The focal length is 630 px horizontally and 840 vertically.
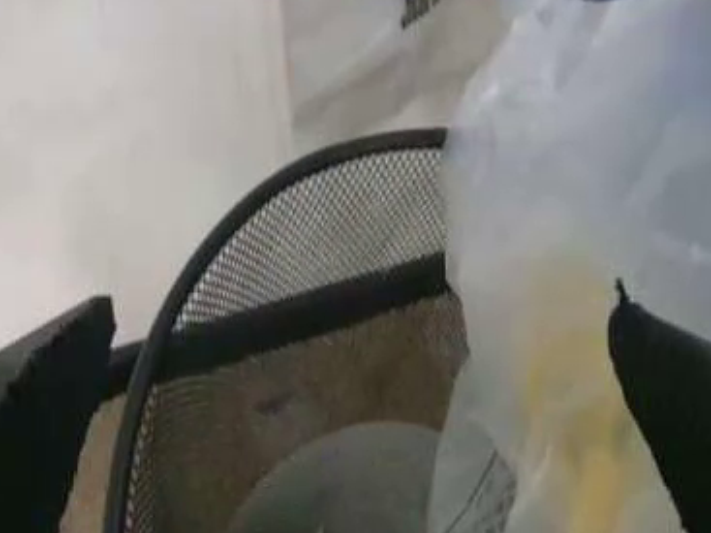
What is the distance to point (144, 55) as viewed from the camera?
414mm

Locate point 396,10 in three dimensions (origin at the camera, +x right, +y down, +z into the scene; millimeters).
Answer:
(27, -131, 446)

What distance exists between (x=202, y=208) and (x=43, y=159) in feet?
0.42

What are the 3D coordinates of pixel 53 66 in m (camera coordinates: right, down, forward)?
(-0.192, -0.095, 0.390)

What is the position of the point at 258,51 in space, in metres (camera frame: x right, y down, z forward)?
(-0.069, -0.113, 0.448)

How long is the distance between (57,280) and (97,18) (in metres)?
0.18

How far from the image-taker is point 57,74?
393 mm

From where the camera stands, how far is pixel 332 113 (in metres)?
0.47

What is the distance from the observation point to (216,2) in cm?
41.4

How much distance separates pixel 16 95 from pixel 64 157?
1.96 inches

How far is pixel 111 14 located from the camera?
387 mm

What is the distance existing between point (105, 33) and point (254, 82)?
0.11 m

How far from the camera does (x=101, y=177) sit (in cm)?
45.5

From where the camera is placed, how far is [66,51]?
0.39 meters

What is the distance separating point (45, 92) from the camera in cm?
39.6

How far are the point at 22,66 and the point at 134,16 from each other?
0.07 meters

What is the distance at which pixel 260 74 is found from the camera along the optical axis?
18.09 inches
